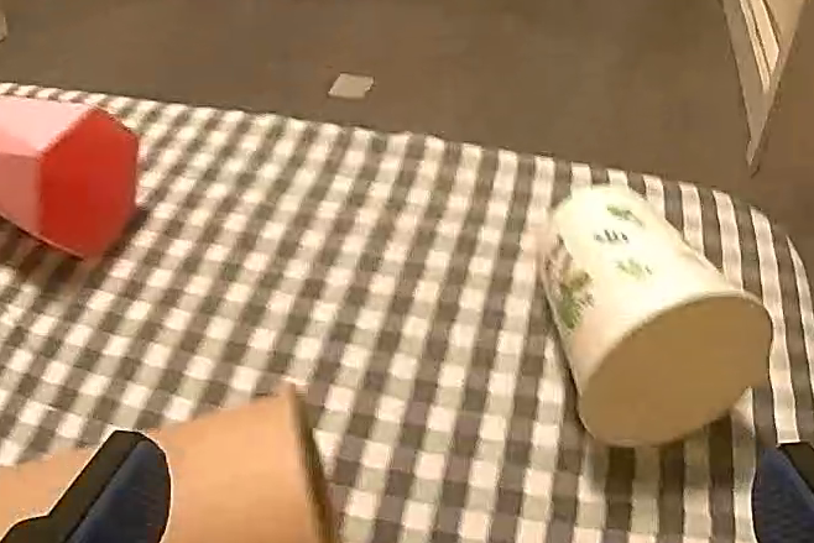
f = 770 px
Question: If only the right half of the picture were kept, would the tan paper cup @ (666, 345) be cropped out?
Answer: no

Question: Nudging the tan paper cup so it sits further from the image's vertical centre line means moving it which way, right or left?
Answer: right

